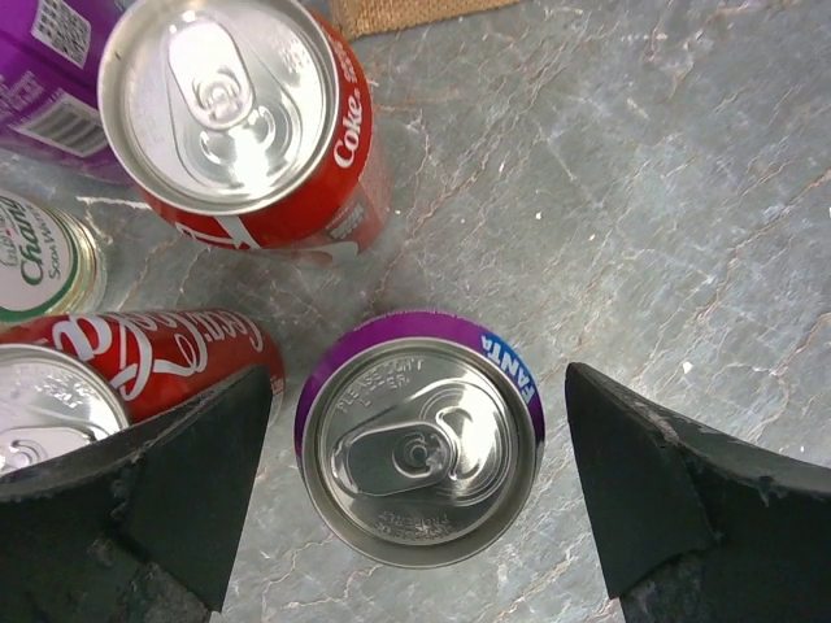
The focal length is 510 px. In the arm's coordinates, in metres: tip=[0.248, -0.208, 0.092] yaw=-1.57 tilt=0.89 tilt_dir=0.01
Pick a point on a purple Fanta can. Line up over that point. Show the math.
Purple Fanta can: pixel (53, 39)
Spot straight below the gripper: (415, 375)
Gap right in the picture ≈ -0.095 m
Gap up in the picture ≈ 0.092 m
Picture right, in the arm's axes = (cos(yaw), sin(yaw)) = (cos(-1.57), sin(-1.57)) = (0.001, -1.000)
Picture up, in the arm's axes = (-sin(yaw), cos(yaw)) = (1.000, 0.001)
Move = gap right * picture right + gap up * picture up = -0.095 * (0.001, -1.000) + 0.092 * (1.000, 0.001) = (0.092, 0.095) m
Goal = tip + move = (0.248, -0.208) + (0.092, 0.095) = (0.340, -0.113) m
Length of the move = sqrt(0.092^2 + 0.095^2) = 0.132 m
Lined up before moving (within 0.02 m)? 0.132 >= 0.02, so no
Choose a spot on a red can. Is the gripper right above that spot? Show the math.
Red can: pixel (235, 104)
Spot straight below the gripper: (415, 375)
Gap right in the picture ≈ -0.039 m
Gap up in the picture ≈ 0.065 m
Picture right, in the arm's axes = (cos(yaw), sin(yaw)) = (cos(-1.57), sin(-1.57)) = (0.001, -1.000)
Picture up, in the arm's axes = (-sin(yaw), cos(yaw)) = (1.000, 0.001)
Move = gap right * picture right + gap up * picture up = -0.039 * (0.001, -1.000) + 0.065 * (1.000, 0.001) = (0.065, 0.039) m
Goal = tip + move = (0.248, -0.208) + (0.065, 0.039) = (0.313, -0.169) m
Length of the move = sqrt(0.065^2 + 0.039^2) = 0.076 m
Lined up (within 0.02 m)? 0.076 >= 0.02, so no
